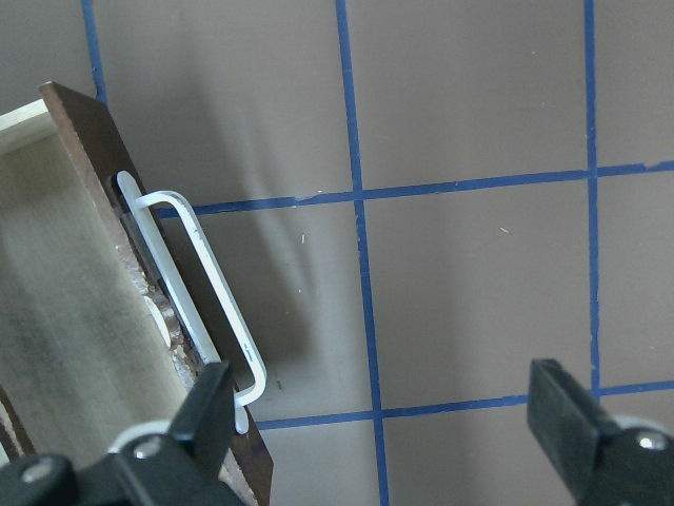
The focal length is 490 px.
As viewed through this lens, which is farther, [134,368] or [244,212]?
[244,212]

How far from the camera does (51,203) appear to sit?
41.2cm

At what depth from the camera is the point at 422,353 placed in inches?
20.31

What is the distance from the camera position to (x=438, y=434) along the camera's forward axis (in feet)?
1.740

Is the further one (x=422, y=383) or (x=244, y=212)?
(x=422, y=383)

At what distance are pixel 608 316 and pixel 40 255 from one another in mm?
547

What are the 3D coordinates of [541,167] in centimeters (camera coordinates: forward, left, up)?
(48.9, -19.5, 8.3)

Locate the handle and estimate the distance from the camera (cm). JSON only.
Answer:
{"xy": [220, 285], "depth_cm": 35.3}

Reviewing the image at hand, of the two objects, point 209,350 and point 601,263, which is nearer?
point 209,350

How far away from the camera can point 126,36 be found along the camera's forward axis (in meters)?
0.458

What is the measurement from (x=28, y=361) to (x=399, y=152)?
0.385 metres

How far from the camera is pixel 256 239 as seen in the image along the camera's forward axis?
1.613 feet

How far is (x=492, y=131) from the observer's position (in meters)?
0.482

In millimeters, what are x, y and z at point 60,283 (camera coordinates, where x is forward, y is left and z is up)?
(421, 244, -27)

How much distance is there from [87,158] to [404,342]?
0.342 metres

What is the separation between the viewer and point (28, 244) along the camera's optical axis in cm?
41.6

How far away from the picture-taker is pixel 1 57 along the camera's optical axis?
0.457m

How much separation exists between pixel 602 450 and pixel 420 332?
410mm
